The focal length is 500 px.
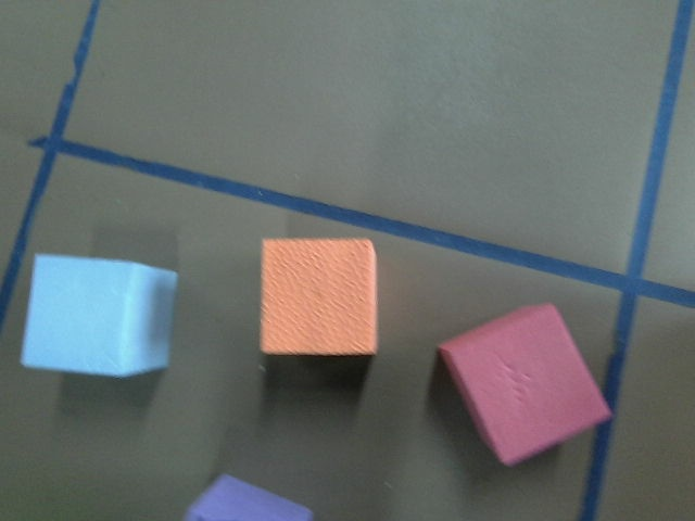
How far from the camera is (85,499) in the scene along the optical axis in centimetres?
32.3

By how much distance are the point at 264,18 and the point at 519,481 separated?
1.140 feet

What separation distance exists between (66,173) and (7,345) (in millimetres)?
124

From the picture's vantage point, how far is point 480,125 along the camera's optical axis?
331 millimetres

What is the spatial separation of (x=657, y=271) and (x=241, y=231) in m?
0.267

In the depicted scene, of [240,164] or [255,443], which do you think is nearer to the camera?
[255,443]

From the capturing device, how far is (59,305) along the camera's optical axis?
27.9 centimetres

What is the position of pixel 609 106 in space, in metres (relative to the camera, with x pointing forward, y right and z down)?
(0.326, 0.170, -0.099)

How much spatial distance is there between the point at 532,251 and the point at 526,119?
0.087 meters

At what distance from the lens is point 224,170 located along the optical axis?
34.1 cm

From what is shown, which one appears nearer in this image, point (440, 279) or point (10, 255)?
point (440, 279)

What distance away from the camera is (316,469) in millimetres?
315

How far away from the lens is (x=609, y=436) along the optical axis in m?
0.305

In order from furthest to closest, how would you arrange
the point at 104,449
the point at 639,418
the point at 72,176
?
the point at 72,176 > the point at 104,449 > the point at 639,418

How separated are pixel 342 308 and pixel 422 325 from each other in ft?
0.248

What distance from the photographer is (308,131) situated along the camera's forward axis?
33.9 centimetres

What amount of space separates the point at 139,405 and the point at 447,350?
204 mm

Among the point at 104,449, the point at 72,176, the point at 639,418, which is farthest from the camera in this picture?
the point at 72,176

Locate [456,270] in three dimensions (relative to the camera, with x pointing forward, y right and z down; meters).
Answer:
(0.322, 0.069, 0.008)

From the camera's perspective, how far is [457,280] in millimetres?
322

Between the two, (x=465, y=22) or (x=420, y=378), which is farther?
(x=465, y=22)

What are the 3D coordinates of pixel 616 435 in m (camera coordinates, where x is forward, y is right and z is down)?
(0.305, 0.163, 0.108)

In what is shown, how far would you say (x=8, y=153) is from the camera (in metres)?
0.354
